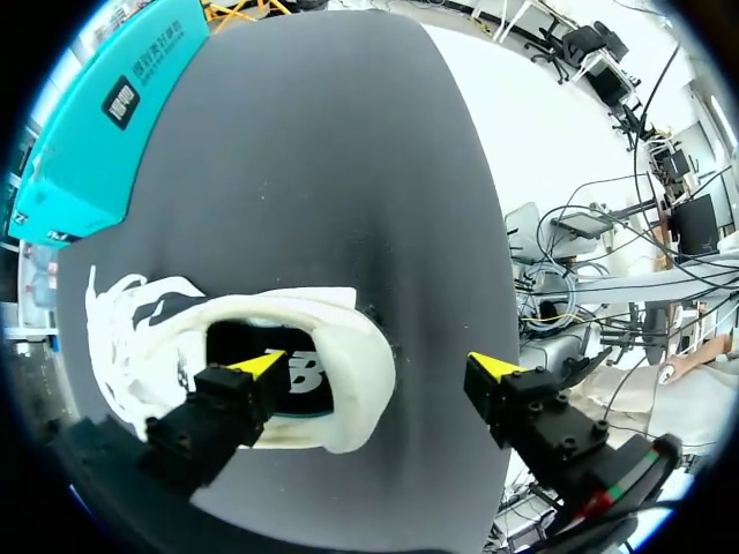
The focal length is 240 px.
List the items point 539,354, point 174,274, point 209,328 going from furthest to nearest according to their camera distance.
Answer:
point 539,354
point 174,274
point 209,328

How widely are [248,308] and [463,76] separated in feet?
6.17

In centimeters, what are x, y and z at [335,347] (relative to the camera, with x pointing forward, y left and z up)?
(7.7, 1.4, -2.6)

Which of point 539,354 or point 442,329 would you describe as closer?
point 442,329

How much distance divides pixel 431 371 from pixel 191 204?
263 millimetres

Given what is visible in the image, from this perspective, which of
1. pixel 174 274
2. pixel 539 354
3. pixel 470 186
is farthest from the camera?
pixel 539 354

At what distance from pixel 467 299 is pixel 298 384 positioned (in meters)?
0.15

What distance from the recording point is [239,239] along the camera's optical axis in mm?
176

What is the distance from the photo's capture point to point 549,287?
85.0 cm

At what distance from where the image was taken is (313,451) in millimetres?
163

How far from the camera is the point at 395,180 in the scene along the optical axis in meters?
0.20

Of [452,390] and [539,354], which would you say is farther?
[539,354]

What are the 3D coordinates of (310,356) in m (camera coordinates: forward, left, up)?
(0.138, 0.041, -0.053)

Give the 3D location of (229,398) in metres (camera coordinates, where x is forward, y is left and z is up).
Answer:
(0.061, 0.049, -0.043)

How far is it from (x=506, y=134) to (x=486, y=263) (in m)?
1.46

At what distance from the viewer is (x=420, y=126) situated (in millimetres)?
215

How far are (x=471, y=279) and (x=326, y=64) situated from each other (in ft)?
0.98

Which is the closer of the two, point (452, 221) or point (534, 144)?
point (452, 221)

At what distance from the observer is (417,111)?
0.715ft

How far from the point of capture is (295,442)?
0.280ft

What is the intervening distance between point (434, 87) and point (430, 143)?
10.0 centimetres

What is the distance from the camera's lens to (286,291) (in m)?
0.17

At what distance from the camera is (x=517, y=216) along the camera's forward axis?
829mm
